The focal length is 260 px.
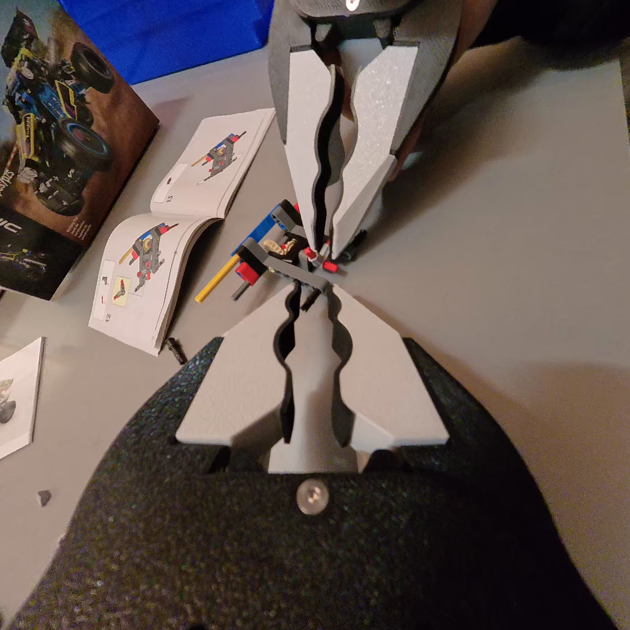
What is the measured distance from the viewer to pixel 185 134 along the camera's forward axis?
0.32 meters

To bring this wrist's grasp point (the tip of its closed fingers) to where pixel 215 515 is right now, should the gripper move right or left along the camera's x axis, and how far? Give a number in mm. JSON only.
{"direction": "left", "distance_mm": 18}

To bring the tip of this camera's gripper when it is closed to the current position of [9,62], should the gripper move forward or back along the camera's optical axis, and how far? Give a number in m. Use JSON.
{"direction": "forward", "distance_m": 0.072}

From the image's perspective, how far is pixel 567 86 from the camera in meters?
0.17

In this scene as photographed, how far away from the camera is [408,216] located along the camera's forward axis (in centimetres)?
17.8

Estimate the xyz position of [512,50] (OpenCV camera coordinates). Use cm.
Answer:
(14.7, -19.6, 19.6)

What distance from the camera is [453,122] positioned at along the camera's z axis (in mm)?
191

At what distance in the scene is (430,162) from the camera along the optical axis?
186 mm

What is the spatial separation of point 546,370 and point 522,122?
0.16 meters

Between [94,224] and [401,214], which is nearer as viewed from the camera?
[401,214]

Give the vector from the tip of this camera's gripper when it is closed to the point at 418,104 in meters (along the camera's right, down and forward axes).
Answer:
(0.047, -0.081, -0.033)

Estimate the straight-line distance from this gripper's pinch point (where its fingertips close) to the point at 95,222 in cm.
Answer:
30.3

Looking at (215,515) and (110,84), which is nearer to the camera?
(215,515)

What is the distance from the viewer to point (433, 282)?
0.16m

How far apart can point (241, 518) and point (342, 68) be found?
0.20 m

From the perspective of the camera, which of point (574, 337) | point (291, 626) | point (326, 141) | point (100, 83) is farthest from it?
point (100, 83)

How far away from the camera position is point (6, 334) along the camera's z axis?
0.29 metres

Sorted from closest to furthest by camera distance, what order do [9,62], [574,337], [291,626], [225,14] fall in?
[291,626] < [574,337] < [9,62] < [225,14]

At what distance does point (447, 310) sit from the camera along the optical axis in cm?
14.8

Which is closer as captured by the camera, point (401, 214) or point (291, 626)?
point (291, 626)

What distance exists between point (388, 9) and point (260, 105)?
0.714 ft

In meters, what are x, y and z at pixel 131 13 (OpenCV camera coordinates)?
(-0.226, -0.370, 0.325)

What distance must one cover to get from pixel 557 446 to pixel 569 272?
8.5 centimetres

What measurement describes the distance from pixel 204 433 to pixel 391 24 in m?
0.18

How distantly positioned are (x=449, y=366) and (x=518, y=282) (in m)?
0.06

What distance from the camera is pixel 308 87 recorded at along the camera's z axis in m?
0.14

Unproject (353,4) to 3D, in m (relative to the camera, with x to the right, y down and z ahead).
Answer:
(0.017, -0.135, 0.115)
